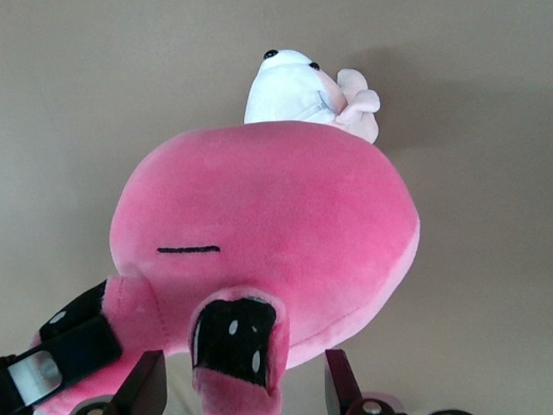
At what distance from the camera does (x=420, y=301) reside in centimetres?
58.0

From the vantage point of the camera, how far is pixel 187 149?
193 millimetres

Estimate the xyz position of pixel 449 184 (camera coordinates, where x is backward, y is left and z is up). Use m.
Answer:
(-0.503, -0.211, 0.028)

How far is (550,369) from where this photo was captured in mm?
543

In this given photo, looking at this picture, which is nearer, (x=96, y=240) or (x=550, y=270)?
(x=550, y=270)

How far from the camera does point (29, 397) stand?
158 mm

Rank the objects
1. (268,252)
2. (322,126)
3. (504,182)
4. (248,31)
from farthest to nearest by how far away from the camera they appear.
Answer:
(248,31), (504,182), (322,126), (268,252)

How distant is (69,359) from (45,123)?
70.2cm

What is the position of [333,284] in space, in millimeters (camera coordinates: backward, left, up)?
(-186, -26, -35)

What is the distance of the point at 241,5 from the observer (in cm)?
52.0

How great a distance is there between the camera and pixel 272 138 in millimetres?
194

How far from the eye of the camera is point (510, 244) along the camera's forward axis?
1.645ft

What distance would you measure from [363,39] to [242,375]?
17.04 inches

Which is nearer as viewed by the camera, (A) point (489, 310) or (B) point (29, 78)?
(A) point (489, 310)

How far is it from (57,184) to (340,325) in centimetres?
76.5

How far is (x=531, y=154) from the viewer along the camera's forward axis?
1.496ft

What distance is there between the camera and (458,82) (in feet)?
1.501

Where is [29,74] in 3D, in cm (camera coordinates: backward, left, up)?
(-71.1, 43.2, 23.2)

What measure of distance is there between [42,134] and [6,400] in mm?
714

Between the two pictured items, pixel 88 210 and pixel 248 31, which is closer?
pixel 248 31

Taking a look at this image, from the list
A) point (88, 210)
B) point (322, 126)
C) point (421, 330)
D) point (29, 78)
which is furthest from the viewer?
point (88, 210)

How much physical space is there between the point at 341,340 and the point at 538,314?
1.472 ft

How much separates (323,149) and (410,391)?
591 mm
